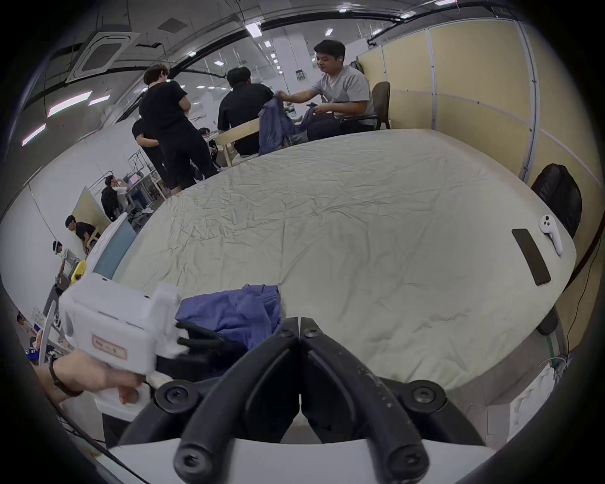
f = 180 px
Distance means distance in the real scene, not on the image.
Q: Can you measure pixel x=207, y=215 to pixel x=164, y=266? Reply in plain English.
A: About 25.6 centimetres apart.
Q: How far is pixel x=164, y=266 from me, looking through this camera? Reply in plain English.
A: Estimated at 49.0 centimetres.
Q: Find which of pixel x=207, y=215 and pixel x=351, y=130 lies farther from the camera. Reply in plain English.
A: I'd go with pixel x=351, y=130.
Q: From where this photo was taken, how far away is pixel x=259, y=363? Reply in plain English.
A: Estimated at 6.2 centimetres.
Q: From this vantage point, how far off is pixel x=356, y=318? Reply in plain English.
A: 25.2 centimetres or so.
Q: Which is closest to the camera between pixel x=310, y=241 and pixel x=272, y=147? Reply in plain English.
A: It's pixel x=310, y=241.
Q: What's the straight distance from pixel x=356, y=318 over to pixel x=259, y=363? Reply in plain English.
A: About 22.4 centimetres apart.
